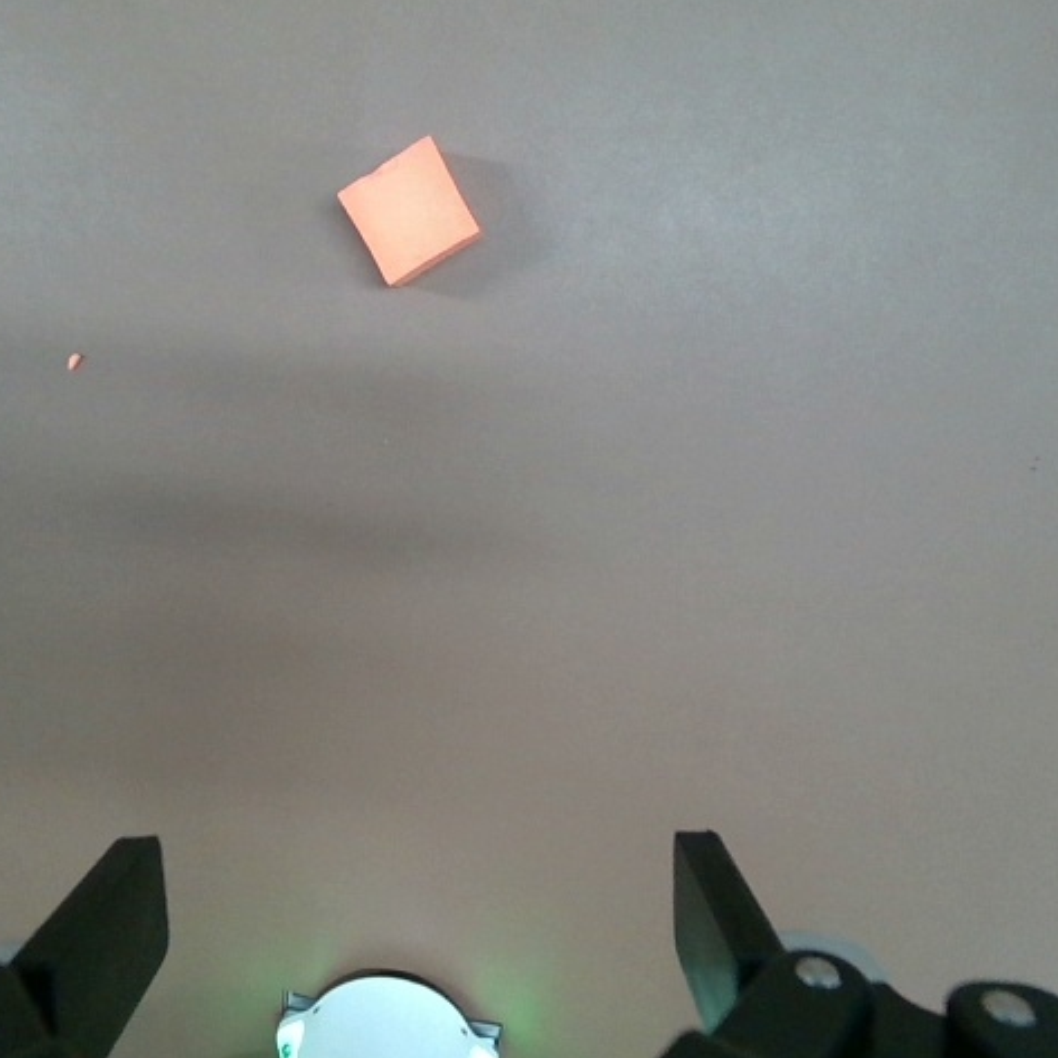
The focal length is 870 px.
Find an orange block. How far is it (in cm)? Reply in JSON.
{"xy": [410, 213], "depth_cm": 49.9}
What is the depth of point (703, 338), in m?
0.561
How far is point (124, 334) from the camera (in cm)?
58.6
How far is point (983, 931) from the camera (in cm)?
67.3
